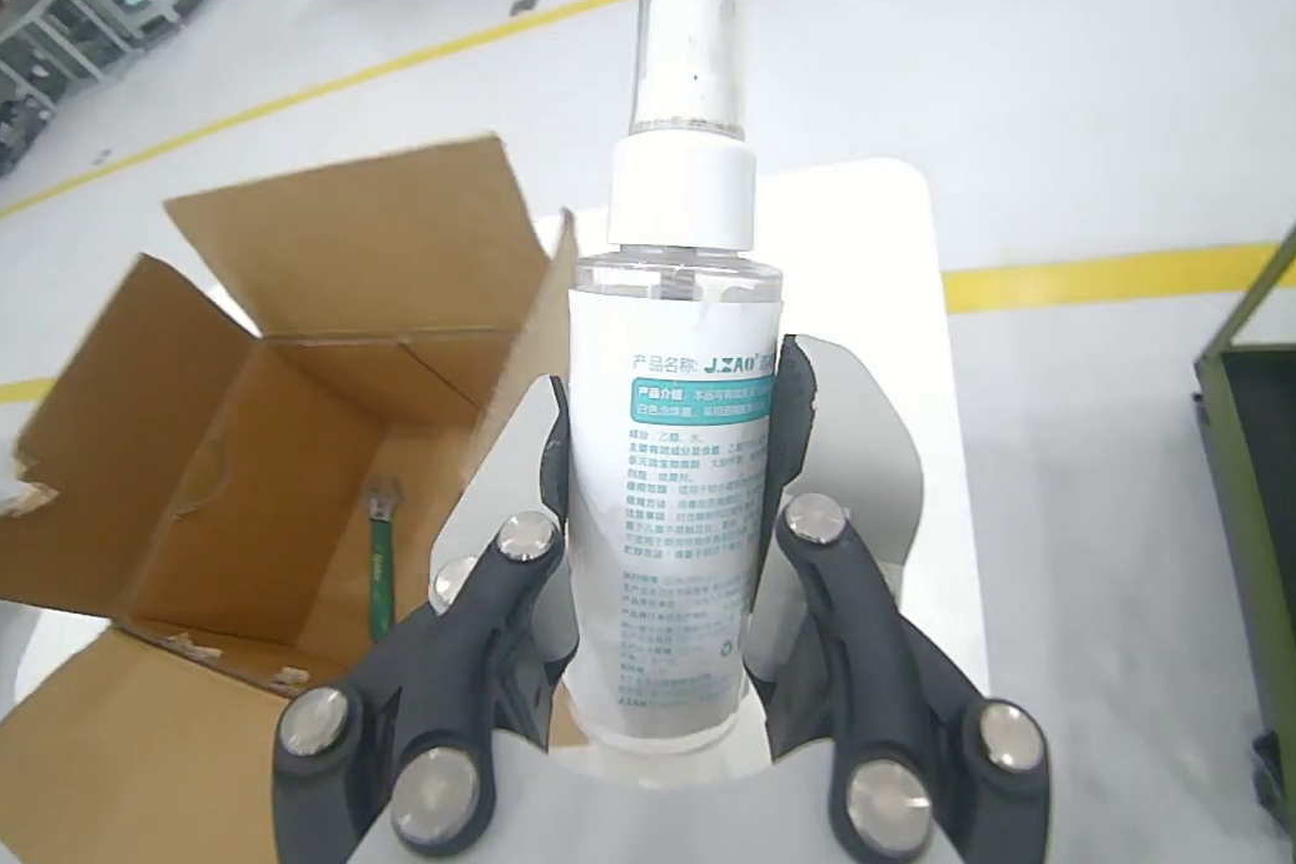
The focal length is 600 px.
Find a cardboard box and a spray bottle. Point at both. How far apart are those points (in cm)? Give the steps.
Cardboard box: pixel (205, 461), depth ≈ 45.1 cm
Spray bottle: pixel (674, 318), depth ≈ 10.1 cm
Offset across the image ≈ 35.6 cm
Depth offset = 45.1 - 10.1 = 35.0 cm
Straight-line distance = √(offset across the image² + depth offset²) = √(35.6² + 35.0²) = 49.9 cm
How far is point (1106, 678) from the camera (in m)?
0.786
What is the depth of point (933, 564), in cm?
39.0
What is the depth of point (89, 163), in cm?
315.0
